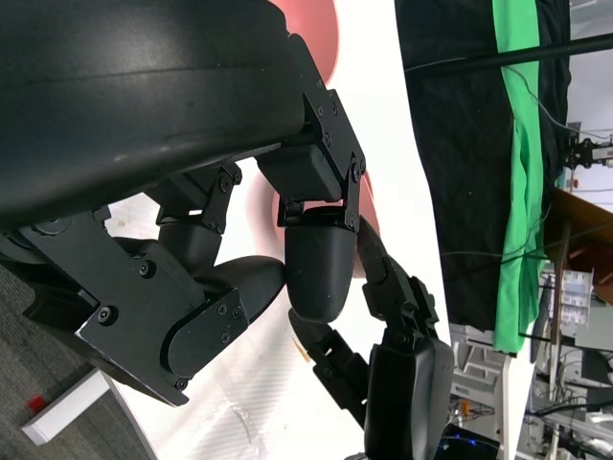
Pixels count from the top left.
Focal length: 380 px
estimated depth of pixel [419, 116] (metres) = 0.869
pixel [83, 303] depth estimate (metres) = 0.075
pixel [574, 309] range from camera (metres) = 0.968
pixel [552, 170] depth value (metres) = 1.089
estimated depth of pixel [470, 172] (metres) = 0.886
